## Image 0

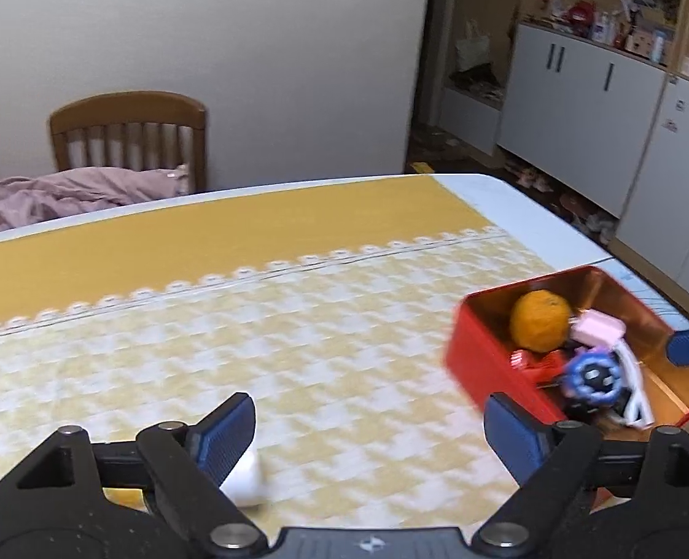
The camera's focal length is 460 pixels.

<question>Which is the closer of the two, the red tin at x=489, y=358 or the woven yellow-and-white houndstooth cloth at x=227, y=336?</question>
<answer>red tin</answer>
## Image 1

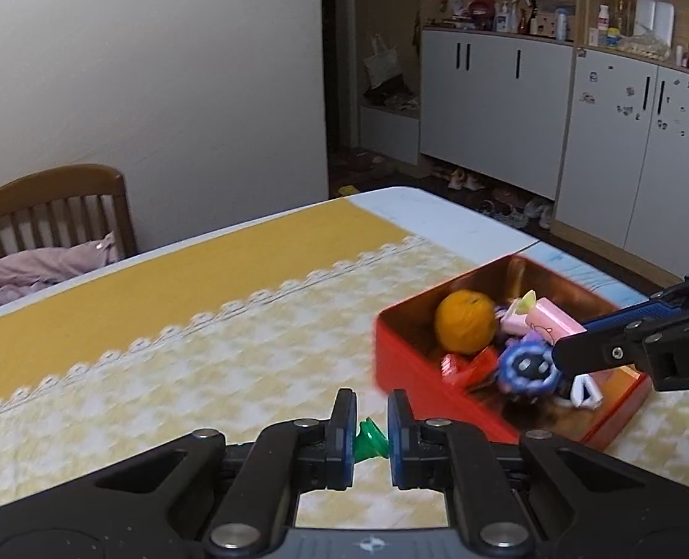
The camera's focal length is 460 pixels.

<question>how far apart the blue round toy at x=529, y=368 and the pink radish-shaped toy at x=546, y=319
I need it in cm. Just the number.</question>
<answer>12.5</answer>
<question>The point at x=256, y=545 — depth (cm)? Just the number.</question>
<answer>5.7</answer>
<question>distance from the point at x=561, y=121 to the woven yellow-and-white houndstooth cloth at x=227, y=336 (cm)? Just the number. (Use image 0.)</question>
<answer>236.2</answer>
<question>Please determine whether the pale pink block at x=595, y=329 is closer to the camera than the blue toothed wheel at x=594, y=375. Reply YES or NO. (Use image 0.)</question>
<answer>NO.</answer>
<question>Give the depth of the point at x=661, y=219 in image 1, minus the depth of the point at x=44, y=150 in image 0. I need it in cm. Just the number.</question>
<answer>66.8</answer>
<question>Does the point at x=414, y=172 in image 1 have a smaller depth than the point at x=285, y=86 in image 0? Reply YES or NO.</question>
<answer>NO.</answer>
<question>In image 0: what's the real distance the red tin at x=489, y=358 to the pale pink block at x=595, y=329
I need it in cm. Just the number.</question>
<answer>14.4</answer>
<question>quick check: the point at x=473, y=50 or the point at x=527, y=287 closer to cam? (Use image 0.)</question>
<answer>point at x=527, y=287</answer>
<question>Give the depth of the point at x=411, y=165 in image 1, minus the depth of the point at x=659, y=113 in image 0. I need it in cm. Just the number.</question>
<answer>128.5</answer>
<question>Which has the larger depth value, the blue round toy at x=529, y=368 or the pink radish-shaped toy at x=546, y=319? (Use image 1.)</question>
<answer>blue round toy</answer>
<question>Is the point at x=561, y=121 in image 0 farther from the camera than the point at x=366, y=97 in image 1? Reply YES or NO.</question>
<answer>NO.</answer>
